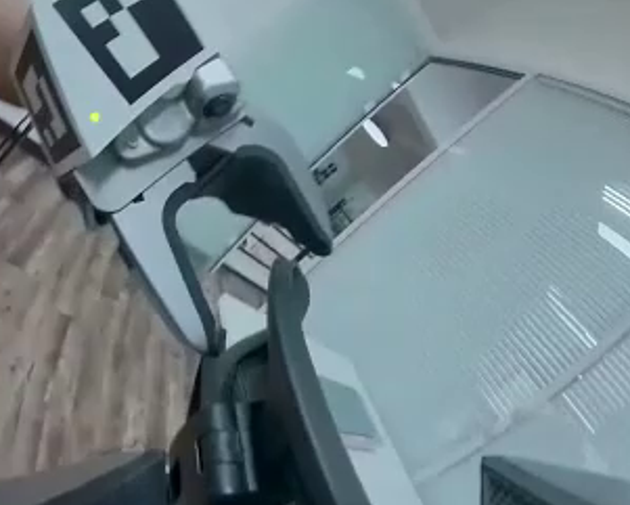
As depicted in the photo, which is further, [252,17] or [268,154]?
[252,17]

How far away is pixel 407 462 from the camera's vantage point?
0.827m

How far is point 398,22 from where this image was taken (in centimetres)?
196.6

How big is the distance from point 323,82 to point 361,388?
1.931 m

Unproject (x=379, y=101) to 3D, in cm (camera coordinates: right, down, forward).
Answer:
(47.5, -112.2, 226.7)

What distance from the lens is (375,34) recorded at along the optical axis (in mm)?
1980

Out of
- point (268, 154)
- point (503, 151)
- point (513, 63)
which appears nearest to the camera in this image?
point (268, 154)

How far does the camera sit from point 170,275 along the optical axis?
12.9 cm

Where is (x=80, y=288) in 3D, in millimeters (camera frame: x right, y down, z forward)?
(-1149, 140, 1328)

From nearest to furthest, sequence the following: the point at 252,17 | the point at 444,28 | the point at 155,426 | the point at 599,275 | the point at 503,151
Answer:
the point at 599,275
the point at 155,426
the point at 503,151
the point at 252,17
the point at 444,28

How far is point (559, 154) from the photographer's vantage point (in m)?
1.081

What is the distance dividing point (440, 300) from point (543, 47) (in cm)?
156.9

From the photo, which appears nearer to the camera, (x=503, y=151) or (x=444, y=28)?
(x=503, y=151)

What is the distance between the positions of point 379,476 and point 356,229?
1.105 metres

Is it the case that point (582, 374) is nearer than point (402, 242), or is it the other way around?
point (582, 374)

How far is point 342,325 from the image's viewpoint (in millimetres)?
1290

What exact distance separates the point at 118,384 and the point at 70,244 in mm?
876

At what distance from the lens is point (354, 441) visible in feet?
2.281

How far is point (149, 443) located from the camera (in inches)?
39.83

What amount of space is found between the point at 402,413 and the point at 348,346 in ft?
1.171

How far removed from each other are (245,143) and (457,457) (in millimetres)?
970

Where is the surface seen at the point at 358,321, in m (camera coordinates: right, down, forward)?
(0.180, 0.277, 1.249)

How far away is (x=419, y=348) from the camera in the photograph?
3.378 ft
